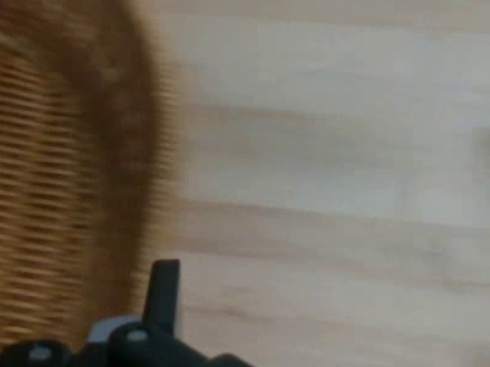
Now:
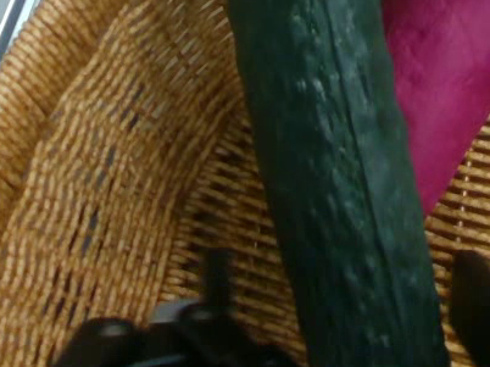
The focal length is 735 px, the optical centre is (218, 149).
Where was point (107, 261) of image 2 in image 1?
out of view
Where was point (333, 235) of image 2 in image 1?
out of view
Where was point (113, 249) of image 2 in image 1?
out of view
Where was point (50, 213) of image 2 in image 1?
out of view
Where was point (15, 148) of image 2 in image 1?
out of view
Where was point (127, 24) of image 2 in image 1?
out of view
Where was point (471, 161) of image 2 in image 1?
out of view
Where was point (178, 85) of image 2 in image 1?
out of view
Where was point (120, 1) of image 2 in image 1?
out of view
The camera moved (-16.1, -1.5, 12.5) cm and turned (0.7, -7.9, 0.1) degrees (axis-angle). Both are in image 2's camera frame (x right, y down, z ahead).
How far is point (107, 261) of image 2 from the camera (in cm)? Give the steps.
Match in image 1: out of view, so can't triangulate
Depth by eye ≈ 23.9 cm
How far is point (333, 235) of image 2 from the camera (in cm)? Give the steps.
Match in image 1: out of view, so can't triangulate
Depth by eye ≈ 17.8 cm
